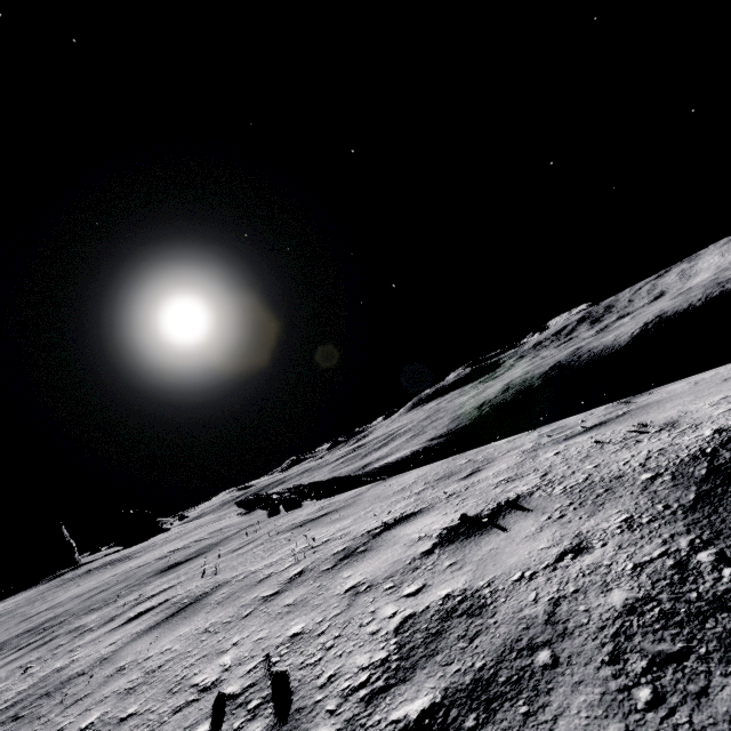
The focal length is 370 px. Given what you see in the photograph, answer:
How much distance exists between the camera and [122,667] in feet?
8.32

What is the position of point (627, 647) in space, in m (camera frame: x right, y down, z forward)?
(0.63, 0.68, 0.88)

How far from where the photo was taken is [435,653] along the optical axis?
118cm

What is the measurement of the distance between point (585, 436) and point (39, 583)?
181 ft

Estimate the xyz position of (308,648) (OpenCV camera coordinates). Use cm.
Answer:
(-25, 123, 160)

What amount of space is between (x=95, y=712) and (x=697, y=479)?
3208mm

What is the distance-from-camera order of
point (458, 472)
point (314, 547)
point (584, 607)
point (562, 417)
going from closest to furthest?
point (584, 607) → point (314, 547) → point (458, 472) → point (562, 417)

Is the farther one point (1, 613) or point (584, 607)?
point (1, 613)

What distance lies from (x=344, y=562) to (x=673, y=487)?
6.35 ft

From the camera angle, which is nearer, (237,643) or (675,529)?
(675,529)

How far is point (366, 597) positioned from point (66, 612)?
10.6 m

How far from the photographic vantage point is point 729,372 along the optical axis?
3668 millimetres

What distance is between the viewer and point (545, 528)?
1.65 m

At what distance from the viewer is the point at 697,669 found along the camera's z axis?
0.76m

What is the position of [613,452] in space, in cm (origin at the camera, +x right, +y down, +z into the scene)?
(156, 55, 229)

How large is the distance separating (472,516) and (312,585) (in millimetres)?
1121

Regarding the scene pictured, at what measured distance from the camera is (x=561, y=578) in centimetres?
125

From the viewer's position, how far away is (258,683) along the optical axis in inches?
59.3

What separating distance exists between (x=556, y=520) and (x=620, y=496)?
0.95ft

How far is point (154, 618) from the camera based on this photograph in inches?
140

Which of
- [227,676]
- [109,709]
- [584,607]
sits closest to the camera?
[584,607]

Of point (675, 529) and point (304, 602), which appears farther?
point (304, 602)

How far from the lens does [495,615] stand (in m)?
1.23
